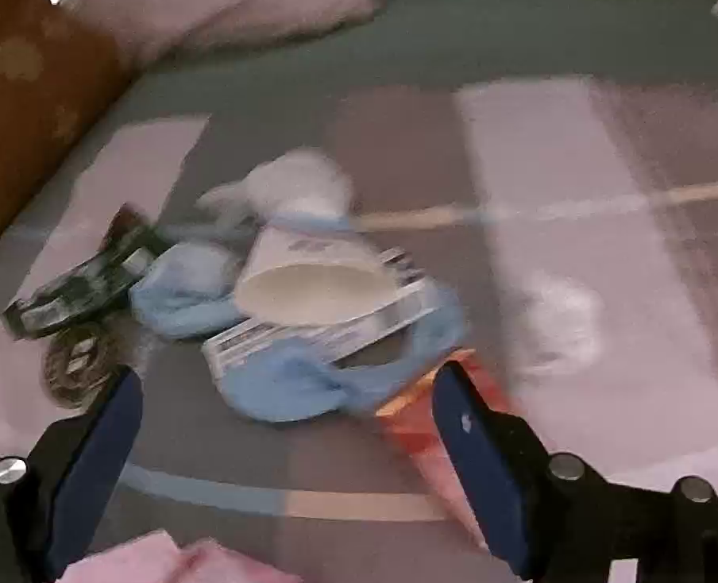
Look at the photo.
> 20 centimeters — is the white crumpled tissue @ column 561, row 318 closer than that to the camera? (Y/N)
N
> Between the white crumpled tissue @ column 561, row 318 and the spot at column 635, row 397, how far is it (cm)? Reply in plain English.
From the spot at column 635, row 397 to the white crumpled tissue @ column 561, row 318 it is 6.9 centimeters.
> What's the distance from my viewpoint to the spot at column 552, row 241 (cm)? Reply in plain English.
The camera sees the spot at column 552, row 241 at a depth of 32.7 centimeters.
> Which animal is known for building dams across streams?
The beaver
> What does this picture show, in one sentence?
A gripper with two dark jaws is positioned over a heap of wrappers, crumpled items and a paper cup on a striped cloth.
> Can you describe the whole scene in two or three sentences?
A small pile of assorted litter, including a pale paper cup, crumpled white and light blue items and some wrappers, lies on a cloth with wide grey, pink and brownish stripes. The two dark jaws of a gripper reach in from the bottom of the view, with a red-orange wrapper by the right one. Pink material shows at the top and bottom edges, and the image is somewhat blurry.
